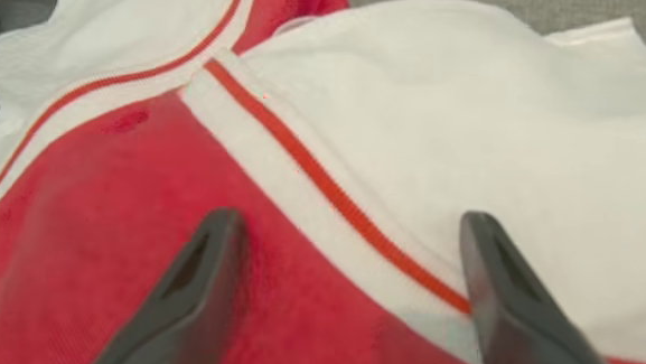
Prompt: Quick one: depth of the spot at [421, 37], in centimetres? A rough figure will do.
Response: 14 centimetres.

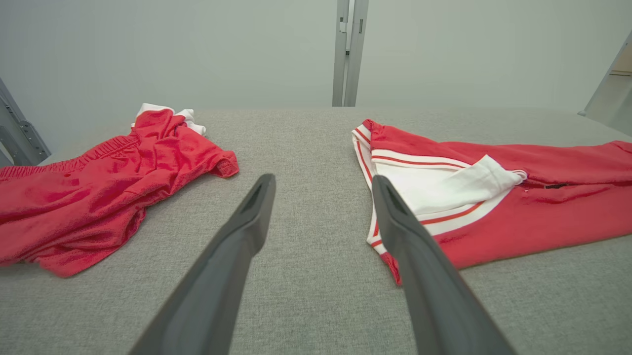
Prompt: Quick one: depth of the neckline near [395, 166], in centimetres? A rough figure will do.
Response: 28 centimetres.

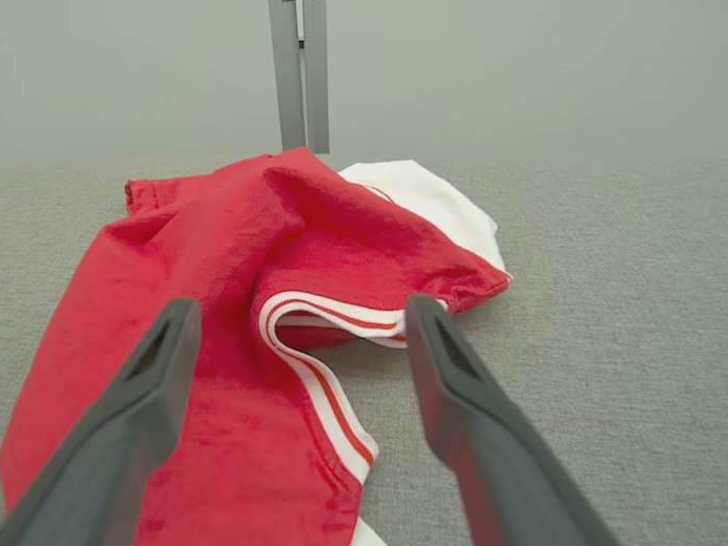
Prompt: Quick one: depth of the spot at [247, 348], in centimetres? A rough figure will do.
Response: 23 centimetres.

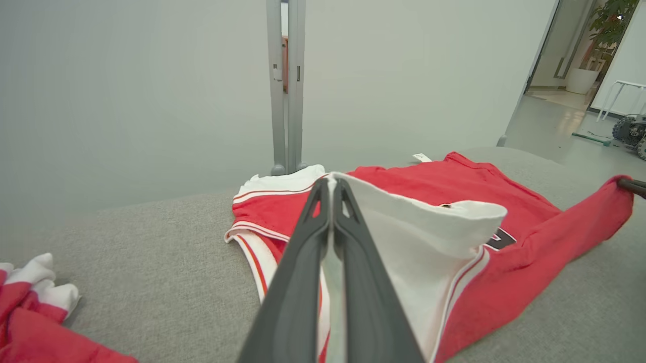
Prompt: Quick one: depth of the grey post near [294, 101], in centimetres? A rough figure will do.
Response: 63 centimetres.

